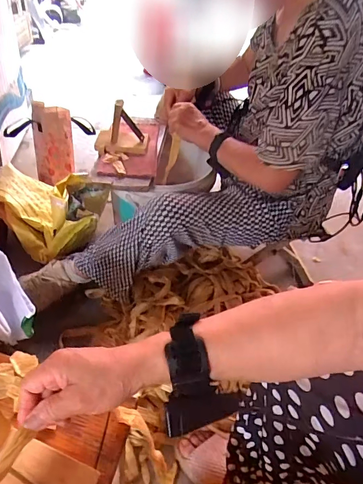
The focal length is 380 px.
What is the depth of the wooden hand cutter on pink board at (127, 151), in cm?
101.0
